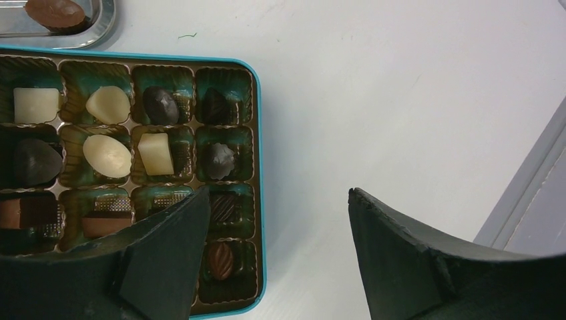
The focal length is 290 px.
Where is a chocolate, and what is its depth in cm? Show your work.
Pixel: (221, 256)
Endpoints: (220, 242), (220, 280)
Size in pixels = 280 − 242 = 38 px
Actual size ≈ 2.9 cm
Depth = focal length × actual size / size in pixels = 290 × 2.9 / 38 = 22.1 cm
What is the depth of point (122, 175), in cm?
20.4
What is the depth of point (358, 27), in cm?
30.5
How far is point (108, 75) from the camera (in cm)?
20.1
